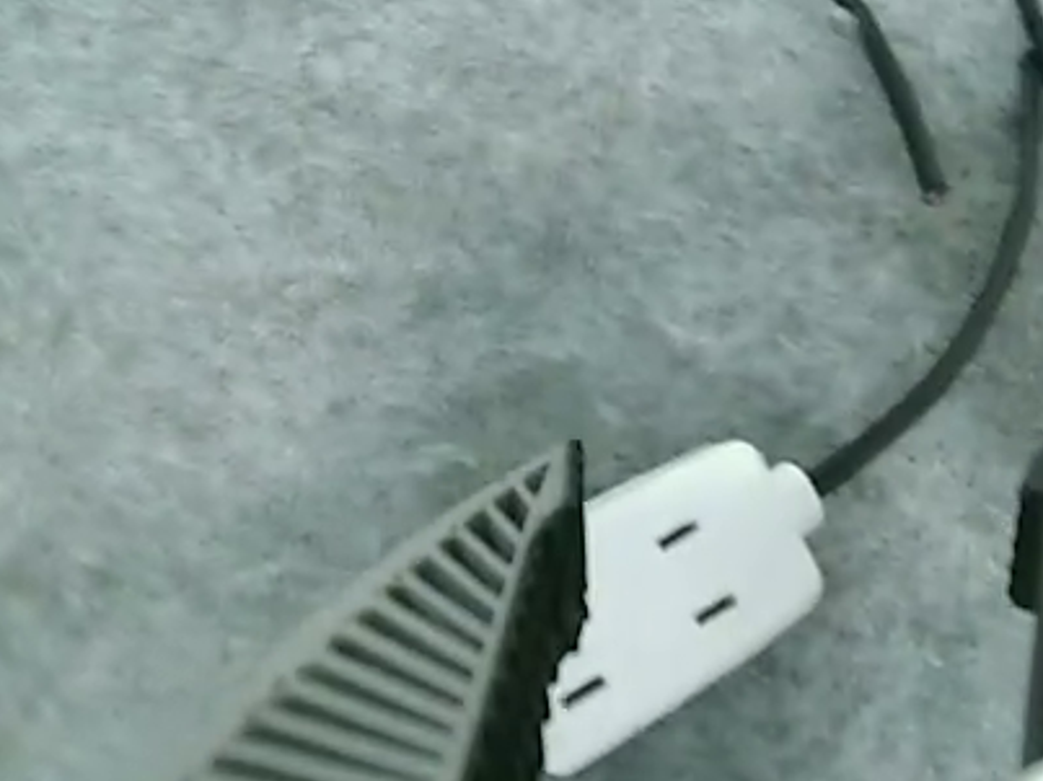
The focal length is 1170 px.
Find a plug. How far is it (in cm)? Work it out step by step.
Location: (702, 570)
Endpoints: (595, 500), (716, 681)
Size in the image = √((716 - 595)² + (681 - 500)²) = 218 px
Physical size ≈ 3.0 cm
Depth = focal length × physical size / size in the image = 1170 × 3.0 / 218 = 16.1 cm
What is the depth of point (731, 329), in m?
0.183
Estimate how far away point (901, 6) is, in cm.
20.5
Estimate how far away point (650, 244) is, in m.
0.182
